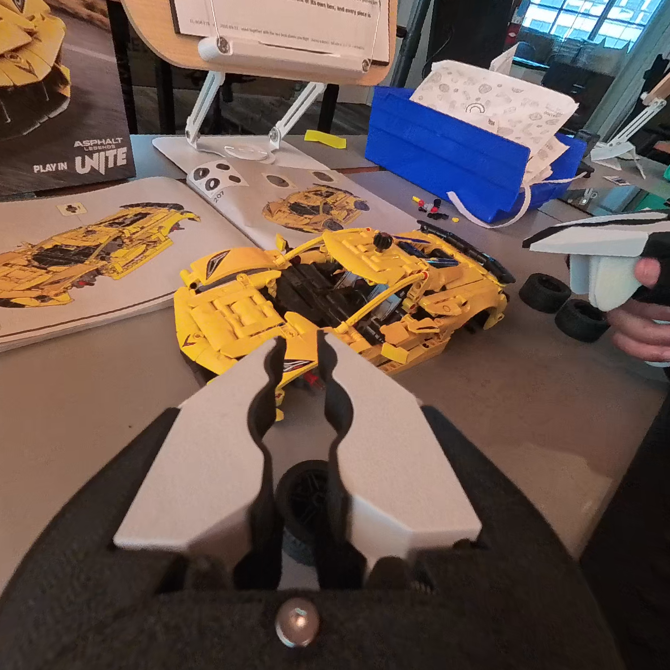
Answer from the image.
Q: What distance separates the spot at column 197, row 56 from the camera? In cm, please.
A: 36.8
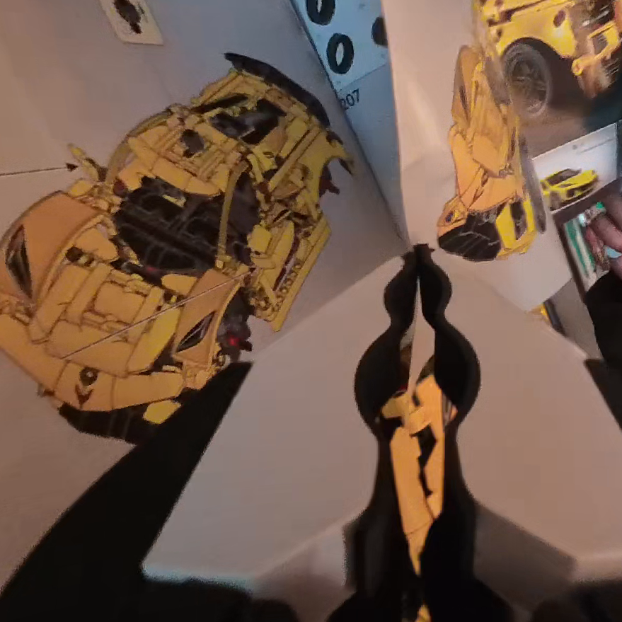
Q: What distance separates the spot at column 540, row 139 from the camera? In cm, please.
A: 34.5
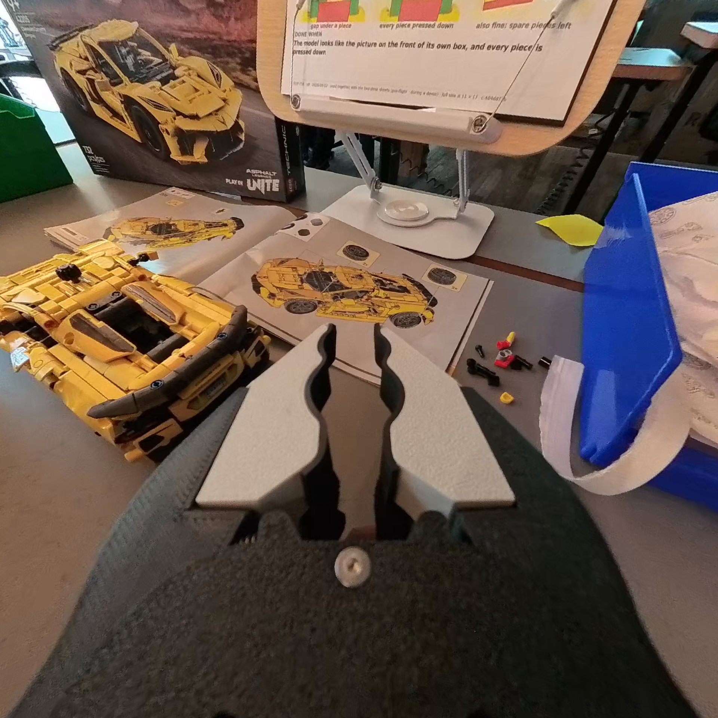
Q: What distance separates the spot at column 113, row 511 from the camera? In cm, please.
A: 18.1
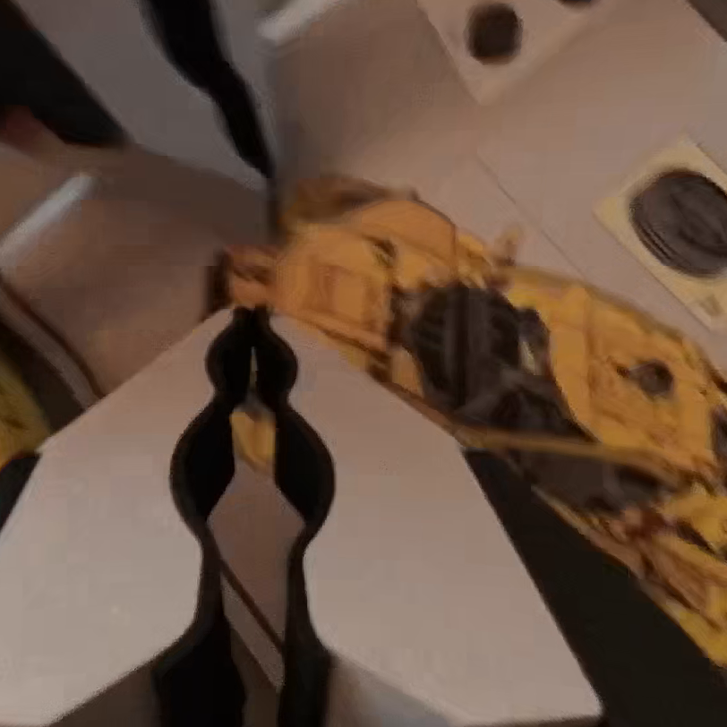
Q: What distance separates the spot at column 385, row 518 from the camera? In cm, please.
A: 8.6
